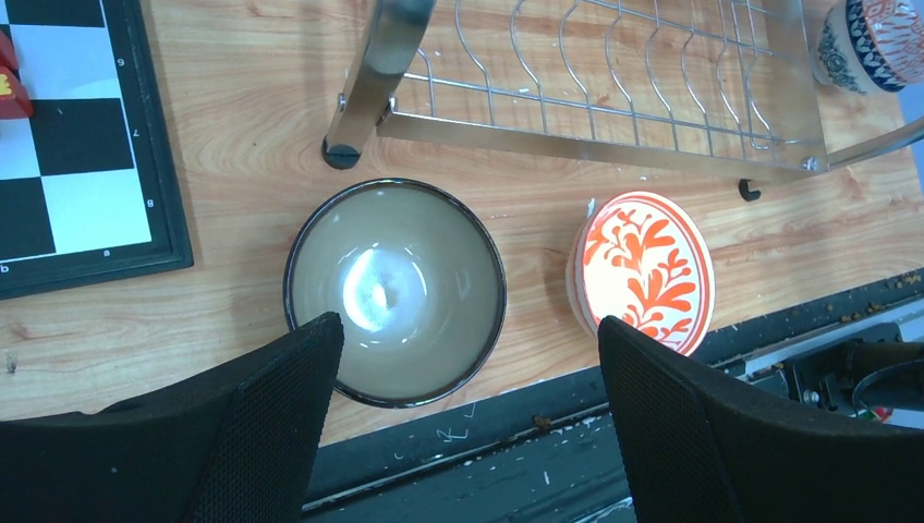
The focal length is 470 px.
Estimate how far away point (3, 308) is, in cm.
21.1
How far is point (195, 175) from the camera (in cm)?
25.1
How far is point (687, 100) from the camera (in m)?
0.43
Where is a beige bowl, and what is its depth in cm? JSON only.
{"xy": [396, 266], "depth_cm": 27.8}
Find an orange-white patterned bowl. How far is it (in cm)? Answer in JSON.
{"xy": [640, 262], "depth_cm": 34.8}
